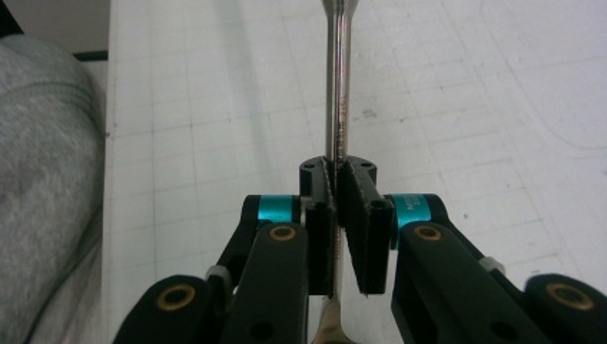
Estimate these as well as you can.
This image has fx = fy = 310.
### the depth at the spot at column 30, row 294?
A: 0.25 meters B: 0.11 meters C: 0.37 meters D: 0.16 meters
D

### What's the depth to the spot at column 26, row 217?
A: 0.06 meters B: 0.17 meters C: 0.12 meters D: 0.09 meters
B

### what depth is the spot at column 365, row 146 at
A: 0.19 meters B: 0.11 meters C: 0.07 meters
A

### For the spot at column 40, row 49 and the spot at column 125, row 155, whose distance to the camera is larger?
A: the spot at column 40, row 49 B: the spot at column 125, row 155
A

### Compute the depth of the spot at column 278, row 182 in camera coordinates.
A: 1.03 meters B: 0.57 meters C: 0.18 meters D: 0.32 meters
C

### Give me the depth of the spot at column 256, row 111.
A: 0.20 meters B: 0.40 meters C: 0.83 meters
A

